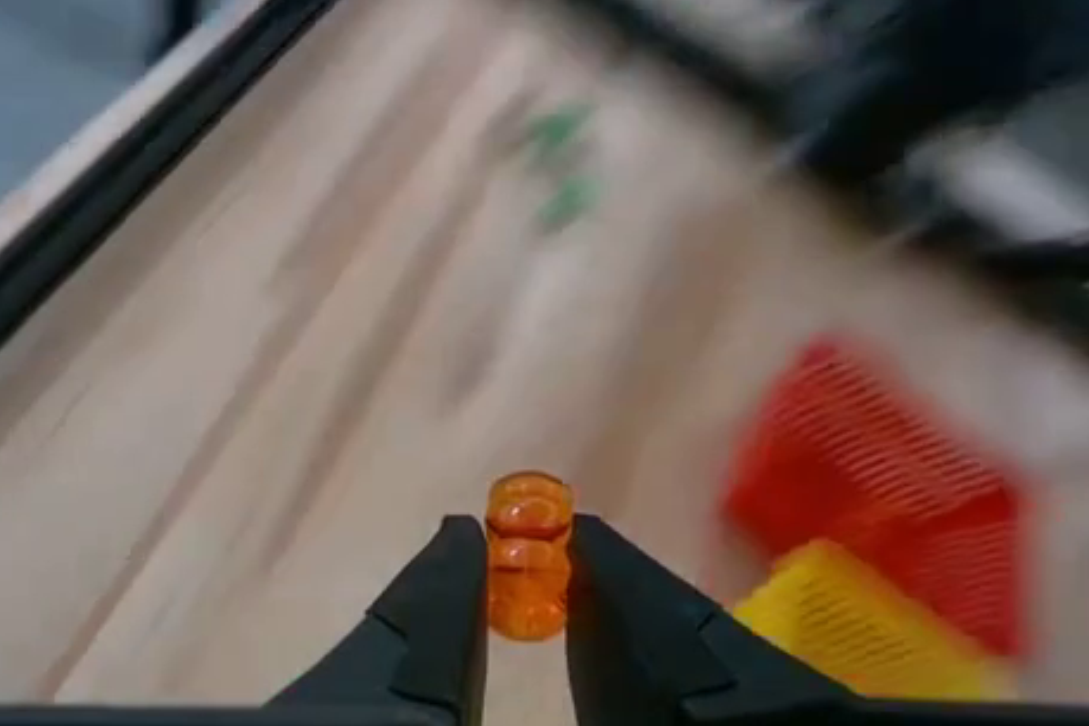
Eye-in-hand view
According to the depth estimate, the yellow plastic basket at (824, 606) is 33.6 centimeters from the camera.
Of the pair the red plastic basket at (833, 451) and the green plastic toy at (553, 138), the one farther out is the green plastic toy.
